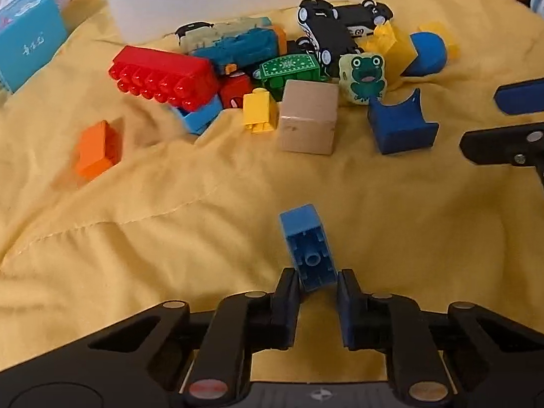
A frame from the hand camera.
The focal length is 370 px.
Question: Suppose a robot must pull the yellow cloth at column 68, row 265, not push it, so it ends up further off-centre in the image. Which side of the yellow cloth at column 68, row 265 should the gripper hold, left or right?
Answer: Left.

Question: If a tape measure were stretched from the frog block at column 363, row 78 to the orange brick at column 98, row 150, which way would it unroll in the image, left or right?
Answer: Left.

